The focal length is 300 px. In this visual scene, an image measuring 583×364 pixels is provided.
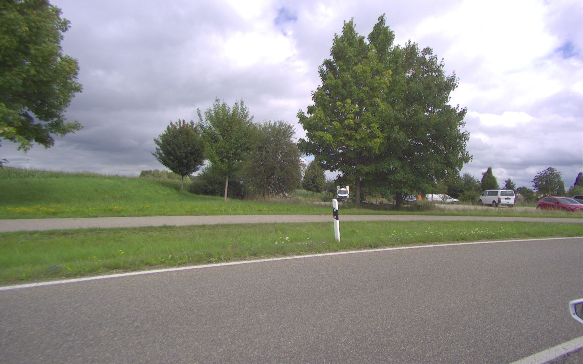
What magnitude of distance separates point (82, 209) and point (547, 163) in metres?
48.3

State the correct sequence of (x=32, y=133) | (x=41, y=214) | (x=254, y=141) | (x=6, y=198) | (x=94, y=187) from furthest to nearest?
(x=254, y=141) > (x=94, y=187) > (x=6, y=198) > (x=32, y=133) > (x=41, y=214)

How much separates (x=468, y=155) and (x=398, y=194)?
16.9 feet

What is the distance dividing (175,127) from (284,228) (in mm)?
22486

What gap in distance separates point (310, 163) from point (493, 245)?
1870 inches

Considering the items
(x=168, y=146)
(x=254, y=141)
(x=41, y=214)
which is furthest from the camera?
(x=168, y=146)

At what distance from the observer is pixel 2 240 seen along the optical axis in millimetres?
5893

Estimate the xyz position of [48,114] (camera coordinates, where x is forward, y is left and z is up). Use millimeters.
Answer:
(11832, 9700, 2648)

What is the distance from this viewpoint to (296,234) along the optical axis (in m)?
8.14

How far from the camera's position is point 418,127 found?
55.6 feet

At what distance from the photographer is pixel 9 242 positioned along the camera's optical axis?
5890 mm

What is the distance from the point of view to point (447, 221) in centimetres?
1208

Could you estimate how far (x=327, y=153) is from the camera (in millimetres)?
18267

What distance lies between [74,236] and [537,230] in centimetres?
1271

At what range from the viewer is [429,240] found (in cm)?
748

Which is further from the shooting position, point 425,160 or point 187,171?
point 187,171

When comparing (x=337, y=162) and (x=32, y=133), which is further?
(x=337, y=162)

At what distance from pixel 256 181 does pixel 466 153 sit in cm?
1807

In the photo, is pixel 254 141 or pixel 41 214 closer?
pixel 41 214

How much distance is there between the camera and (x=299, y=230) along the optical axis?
361 inches

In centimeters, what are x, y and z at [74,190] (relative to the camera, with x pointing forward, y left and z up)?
(1630, 1195, -35)

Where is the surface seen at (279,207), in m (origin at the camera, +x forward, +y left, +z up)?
(14.53, 0.68, -1.09)

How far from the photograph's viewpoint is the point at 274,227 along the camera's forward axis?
9.06 m
